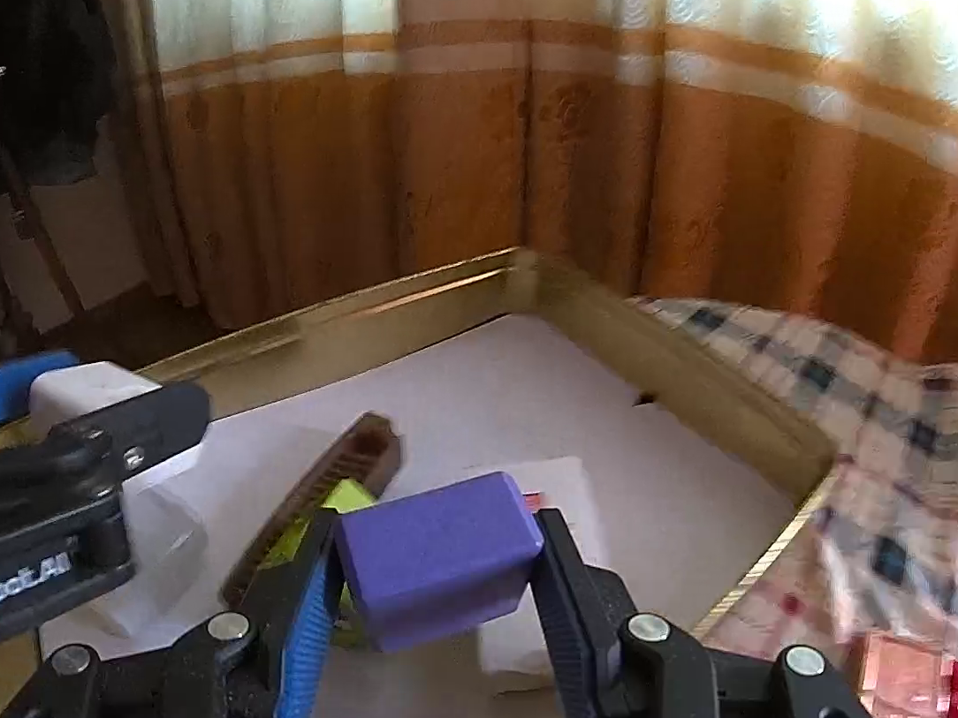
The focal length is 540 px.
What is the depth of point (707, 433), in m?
0.22
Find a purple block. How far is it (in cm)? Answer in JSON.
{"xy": [438, 562], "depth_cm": 9.6}
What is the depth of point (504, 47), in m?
0.55
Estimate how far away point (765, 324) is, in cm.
30.6
